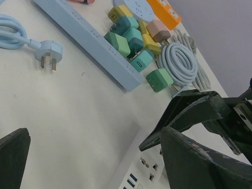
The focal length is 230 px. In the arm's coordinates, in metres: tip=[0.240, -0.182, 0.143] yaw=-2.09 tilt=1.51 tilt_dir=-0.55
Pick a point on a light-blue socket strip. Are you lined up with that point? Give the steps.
Light-blue socket strip: pixel (81, 29)
Where the gripper would land, going straight down: (28, 183)
Error right in the image ~ 0.033 m
Error up in the image ~ 0.239 m
Image right, in the arm's axes = (cos(yaw), sin(yaw)) = (cos(-2.09), sin(-2.09)) = (-0.496, -0.868)
Image up, in the arm's axes = (-sin(yaw), cos(yaw)) = (0.868, -0.496)
Move = error right * image right + error up * image up = 0.033 * (-0.496, -0.868) + 0.239 * (0.868, -0.496) = (0.191, -0.147) m
Goal = tip + move = (0.240, -0.182) + (0.191, -0.147) = (0.431, -0.329) m
Distance to move = sqrt(0.191**2 + (-0.147)**2) = 0.241 m
Lined up (within 0.02 m)? 0.241 >= 0.02, so no
